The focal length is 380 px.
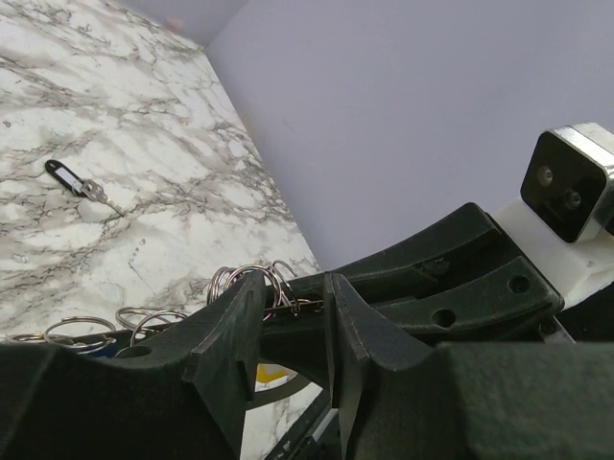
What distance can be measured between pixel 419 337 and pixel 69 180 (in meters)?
0.382

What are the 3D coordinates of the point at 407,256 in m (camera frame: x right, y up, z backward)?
(0.046, -0.010, -0.178)

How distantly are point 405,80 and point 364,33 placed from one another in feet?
0.399

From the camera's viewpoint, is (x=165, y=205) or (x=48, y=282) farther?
(x=165, y=205)

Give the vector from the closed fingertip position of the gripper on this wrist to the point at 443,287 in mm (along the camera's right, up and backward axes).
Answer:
(72, -7, -33)

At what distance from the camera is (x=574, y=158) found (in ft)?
0.514

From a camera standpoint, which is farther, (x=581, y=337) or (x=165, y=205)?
(x=165, y=205)

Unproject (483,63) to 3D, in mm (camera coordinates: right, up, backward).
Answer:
(288, 285, -620)

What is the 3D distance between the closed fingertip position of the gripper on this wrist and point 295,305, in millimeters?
15

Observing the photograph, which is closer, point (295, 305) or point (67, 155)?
point (295, 305)

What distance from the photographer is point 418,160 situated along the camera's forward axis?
0.676 meters

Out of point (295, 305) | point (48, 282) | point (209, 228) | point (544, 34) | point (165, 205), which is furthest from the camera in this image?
point (544, 34)

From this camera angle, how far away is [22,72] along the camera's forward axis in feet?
1.321

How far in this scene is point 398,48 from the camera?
0.672 m

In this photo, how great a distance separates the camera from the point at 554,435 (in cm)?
3.0

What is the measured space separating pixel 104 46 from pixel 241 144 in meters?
0.271

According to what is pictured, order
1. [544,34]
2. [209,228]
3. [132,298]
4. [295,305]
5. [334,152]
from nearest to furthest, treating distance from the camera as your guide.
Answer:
[295,305] → [132,298] → [209,228] → [544,34] → [334,152]

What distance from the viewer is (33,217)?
1.097ft

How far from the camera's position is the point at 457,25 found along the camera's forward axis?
63.1 centimetres

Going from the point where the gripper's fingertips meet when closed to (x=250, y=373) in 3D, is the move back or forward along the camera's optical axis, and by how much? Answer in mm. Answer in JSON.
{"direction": "back", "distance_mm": 24}

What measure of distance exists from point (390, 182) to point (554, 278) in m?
0.547

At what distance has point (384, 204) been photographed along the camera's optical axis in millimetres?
710

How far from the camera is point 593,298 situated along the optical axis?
0.614 ft

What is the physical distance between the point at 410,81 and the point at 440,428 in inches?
28.25

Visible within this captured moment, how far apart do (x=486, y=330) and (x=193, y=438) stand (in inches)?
5.04

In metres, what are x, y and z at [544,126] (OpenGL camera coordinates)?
(0.373, 0.173, -0.592)

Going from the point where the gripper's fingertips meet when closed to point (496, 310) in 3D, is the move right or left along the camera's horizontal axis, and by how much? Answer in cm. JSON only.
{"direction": "right", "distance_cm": 8.1}
